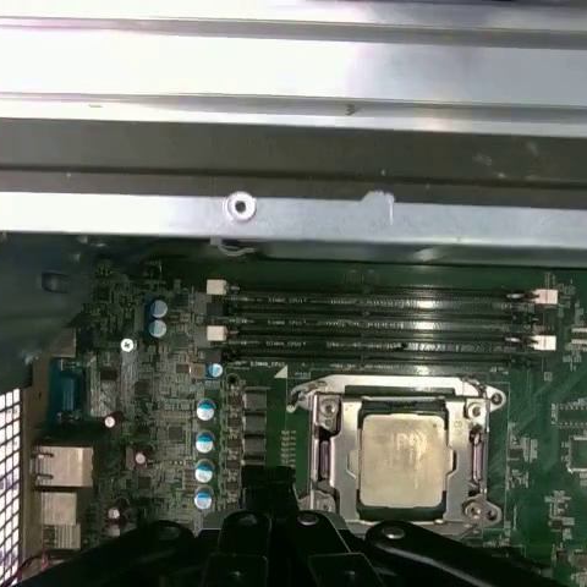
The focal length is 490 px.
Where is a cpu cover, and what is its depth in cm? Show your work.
Pixel: (396, 395)
Opposite edges: (307, 453), (486, 458)
Apparent size = √((486 - 307)² + (458 - 453)²) = 179 px
True size ≈ 8.4 cm
Distance from the camera = focal length · true size / apparent size = 490 · 8.4 / 179 = 23.0 cm
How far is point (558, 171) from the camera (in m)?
0.08
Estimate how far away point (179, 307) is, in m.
0.23
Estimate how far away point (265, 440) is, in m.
0.23
